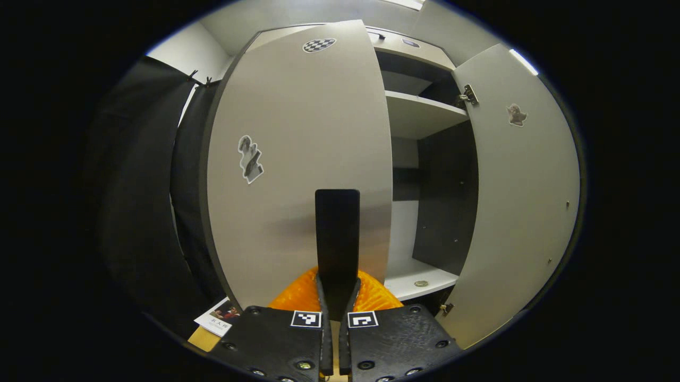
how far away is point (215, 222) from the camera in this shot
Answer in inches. 7.8 in
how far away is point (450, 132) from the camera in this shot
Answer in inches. 12.5 in
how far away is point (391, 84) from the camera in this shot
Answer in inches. 14.8 in
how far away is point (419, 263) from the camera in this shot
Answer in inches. 16.8 in
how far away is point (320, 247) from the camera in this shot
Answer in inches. 4.7 in
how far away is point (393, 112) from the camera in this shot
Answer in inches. 11.6 in
